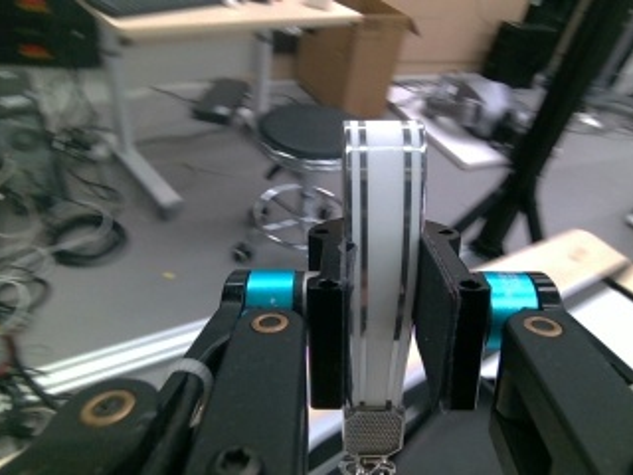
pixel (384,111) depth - 2.4 metres
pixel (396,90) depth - 2.6 metres
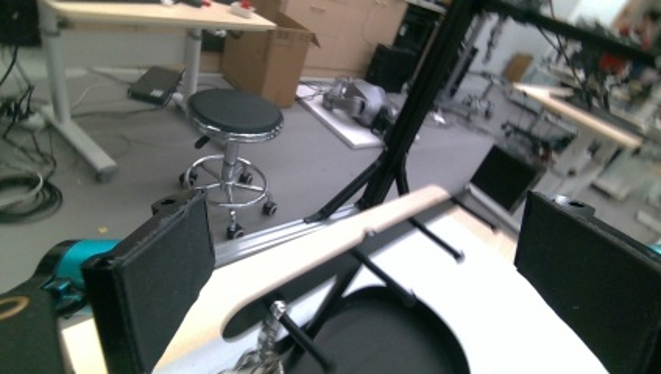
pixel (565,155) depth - 1.7 metres
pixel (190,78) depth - 1.7 metres
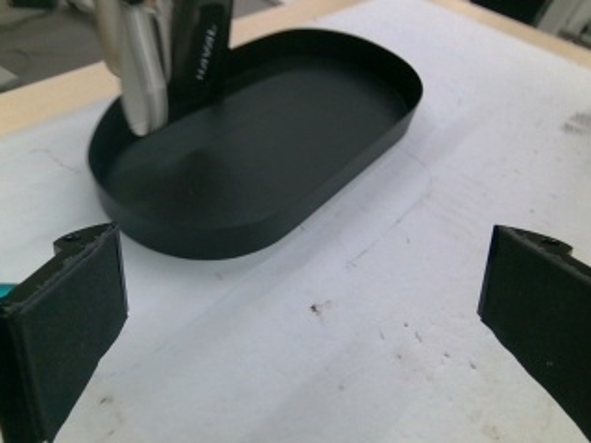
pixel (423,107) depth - 0.4 metres
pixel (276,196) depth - 0.3 metres
